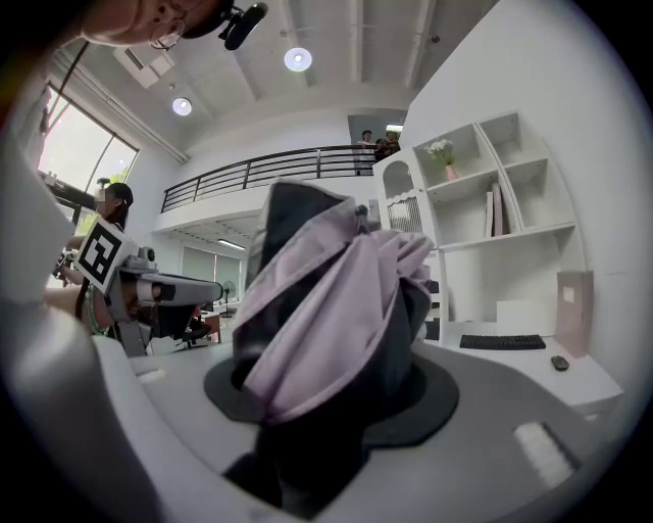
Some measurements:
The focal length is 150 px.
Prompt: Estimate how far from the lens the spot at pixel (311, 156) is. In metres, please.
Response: Somewhere near 2.72 m.

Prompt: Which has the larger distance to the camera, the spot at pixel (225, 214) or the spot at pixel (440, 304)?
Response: The spot at pixel (225, 214) is farther.

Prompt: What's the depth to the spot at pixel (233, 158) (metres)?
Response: Depth: 3.01 m.

